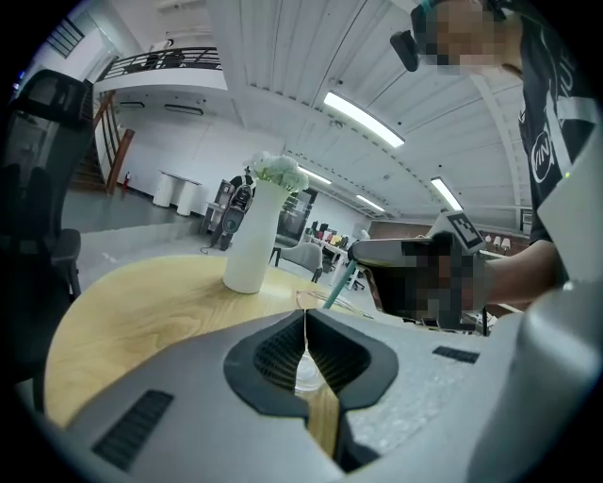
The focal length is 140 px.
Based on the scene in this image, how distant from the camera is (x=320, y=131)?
100.12 inches

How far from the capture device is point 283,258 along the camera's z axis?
1479mm

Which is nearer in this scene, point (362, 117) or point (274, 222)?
point (274, 222)

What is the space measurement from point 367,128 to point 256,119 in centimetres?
244.0

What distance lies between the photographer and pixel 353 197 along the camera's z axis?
466.3 centimetres

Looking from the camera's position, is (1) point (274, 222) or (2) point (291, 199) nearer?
(1) point (274, 222)

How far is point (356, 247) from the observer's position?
0.581 feet

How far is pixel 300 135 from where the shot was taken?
9.583ft

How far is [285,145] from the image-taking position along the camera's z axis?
3.61m

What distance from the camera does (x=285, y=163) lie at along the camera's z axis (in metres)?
0.26

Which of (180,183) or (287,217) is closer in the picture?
(180,183)

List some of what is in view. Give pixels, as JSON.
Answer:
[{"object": "cup", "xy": [302, 373]}]

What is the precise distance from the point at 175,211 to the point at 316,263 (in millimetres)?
3234

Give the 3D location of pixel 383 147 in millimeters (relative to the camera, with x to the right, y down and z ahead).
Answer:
(1576, -1809, 2266)

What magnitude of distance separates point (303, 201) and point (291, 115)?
270.3cm

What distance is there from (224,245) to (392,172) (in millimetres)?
3996

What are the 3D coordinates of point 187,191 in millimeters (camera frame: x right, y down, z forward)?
(-2460, -1031, 2452)

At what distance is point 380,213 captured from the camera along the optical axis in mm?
4905
